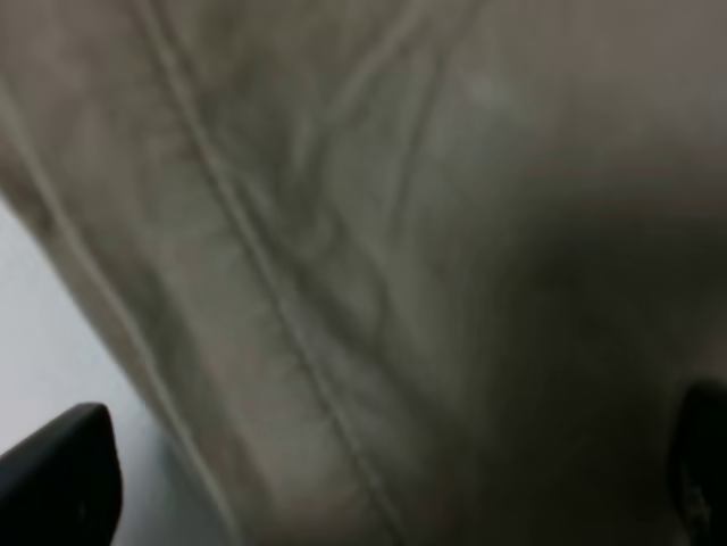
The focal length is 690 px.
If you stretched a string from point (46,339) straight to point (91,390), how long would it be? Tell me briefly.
Straight-line distance, point (46,339) to point (91,390): 1.3 centimetres.
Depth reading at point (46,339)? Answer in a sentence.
The range from the camera to point (46,339) is 13.3 centimetres.
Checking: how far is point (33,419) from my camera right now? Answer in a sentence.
The distance from the camera to point (33,419) is 13.1 centimetres.
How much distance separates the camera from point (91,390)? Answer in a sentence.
The depth of point (91,390) is 13.4 centimetres.
